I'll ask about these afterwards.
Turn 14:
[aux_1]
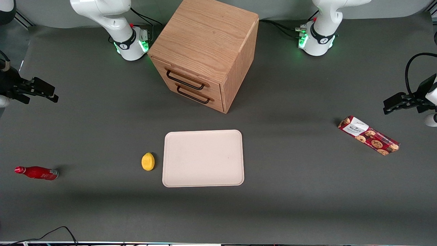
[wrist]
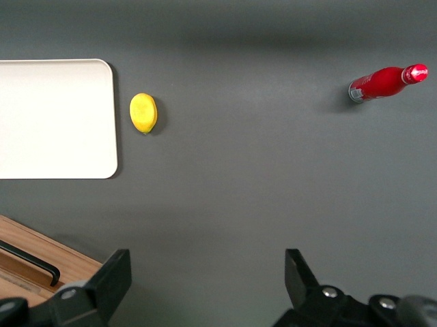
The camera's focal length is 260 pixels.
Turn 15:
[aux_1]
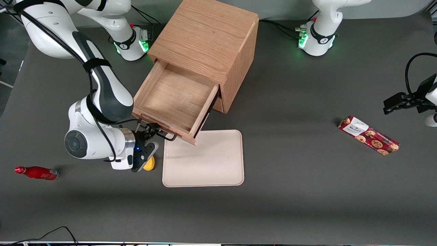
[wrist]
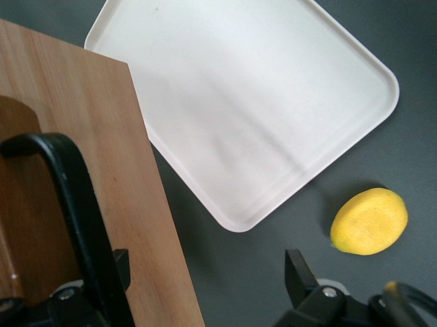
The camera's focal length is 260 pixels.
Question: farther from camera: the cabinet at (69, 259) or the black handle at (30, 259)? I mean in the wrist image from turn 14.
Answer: the cabinet

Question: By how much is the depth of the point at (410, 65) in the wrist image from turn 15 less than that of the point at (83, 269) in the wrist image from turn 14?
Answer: 33.3 centimetres

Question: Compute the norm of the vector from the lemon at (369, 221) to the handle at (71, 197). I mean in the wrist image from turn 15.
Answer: ~27.4 centimetres

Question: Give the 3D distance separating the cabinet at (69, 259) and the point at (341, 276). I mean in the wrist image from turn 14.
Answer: ~65.1 centimetres

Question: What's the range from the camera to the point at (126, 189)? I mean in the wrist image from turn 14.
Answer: ~62.1 centimetres

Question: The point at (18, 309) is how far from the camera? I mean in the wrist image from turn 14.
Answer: ~9.2 centimetres

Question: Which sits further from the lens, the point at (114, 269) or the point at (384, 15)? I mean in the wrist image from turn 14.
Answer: the point at (384, 15)

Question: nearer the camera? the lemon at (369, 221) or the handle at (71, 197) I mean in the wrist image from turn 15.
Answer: the handle

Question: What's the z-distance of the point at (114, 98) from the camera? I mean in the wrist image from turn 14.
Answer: ~59.5 centimetres

